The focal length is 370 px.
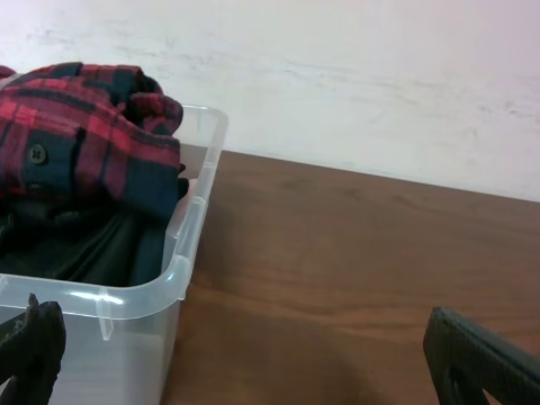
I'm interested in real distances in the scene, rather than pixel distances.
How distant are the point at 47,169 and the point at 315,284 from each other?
264 millimetres

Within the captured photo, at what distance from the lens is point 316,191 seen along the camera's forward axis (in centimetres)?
53.9

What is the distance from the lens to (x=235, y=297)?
334 mm

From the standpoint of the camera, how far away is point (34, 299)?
0.432 ft

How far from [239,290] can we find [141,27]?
16.47 inches

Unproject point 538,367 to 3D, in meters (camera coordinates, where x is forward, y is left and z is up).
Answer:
(0.067, -0.047, -0.029)

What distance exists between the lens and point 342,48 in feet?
1.720

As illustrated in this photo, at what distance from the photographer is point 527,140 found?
585 millimetres

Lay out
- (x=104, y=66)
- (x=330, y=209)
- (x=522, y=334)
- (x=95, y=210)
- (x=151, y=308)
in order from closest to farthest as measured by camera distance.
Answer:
(x=151, y=308) < (x=95, y=210) < (x=104, y=66) < (x=522, y=334) < (x=330, y=209)

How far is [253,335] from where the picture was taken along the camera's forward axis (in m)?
0.301

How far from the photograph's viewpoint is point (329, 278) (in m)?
0.379

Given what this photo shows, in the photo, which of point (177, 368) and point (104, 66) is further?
point (104, 66)

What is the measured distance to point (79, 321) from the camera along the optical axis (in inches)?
5.52

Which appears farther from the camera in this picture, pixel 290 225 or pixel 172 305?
pixel 290 225

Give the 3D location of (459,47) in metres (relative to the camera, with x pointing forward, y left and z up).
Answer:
(0.525, -0.264, 0.216)

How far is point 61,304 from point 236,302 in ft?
0.682

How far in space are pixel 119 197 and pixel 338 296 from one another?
23.2cm
